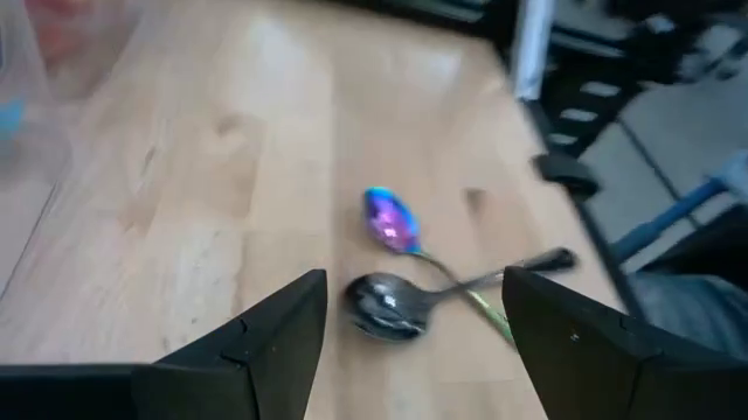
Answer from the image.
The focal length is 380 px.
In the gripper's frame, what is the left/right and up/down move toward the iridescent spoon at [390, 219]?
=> It's 0.3 centimeters left and 2.2 centimeters down.
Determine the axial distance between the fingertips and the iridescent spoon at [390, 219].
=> 10.5 centimeters in the pointing direction.
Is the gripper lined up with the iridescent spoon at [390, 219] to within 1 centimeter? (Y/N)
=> N
